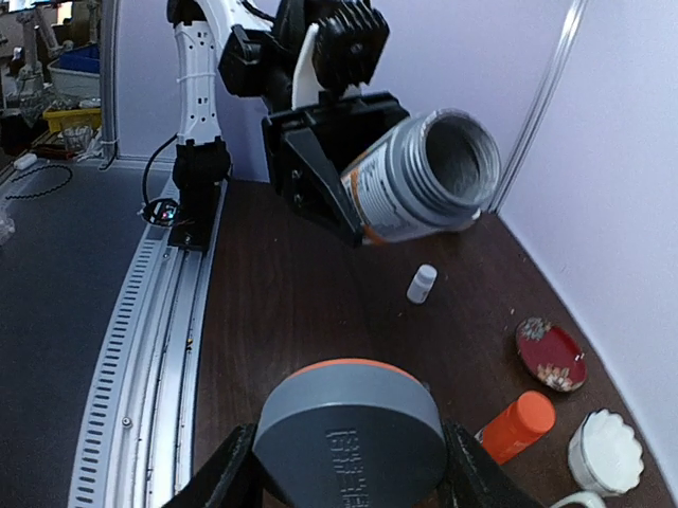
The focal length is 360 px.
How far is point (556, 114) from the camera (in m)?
0.753
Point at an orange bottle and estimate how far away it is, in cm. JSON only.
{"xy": [528, 418], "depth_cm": 31.0}
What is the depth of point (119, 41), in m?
0.552
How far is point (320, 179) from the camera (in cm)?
20.3
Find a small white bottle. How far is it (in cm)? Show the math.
Position in the image: (425, 277)
Edges: (413, 301), (431, 265)
Span in the image = √((431 - 413)² + (301 - 265)²) = 40 px
Physical span ≈ 6.5 cm
Depth = focal length × physical span / span in the image = 360 × 6.5 / 40 = 58.5 cm
